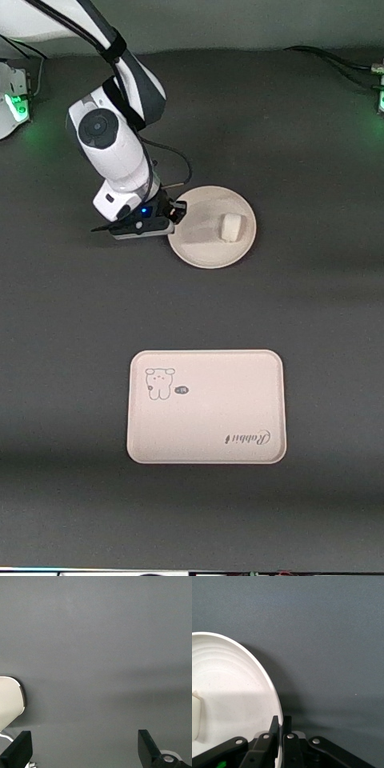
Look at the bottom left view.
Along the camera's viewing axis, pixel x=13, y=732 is 62.8 cm out.
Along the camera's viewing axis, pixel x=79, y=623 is 51.5 cm out.
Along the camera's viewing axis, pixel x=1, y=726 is 47.2 cm out.
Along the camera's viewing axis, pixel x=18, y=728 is 62.2 cm out.
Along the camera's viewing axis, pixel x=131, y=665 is 53.2 cm out.
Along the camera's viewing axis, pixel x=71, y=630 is 52.2 cm out.
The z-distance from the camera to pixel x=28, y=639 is 54.1 cm.
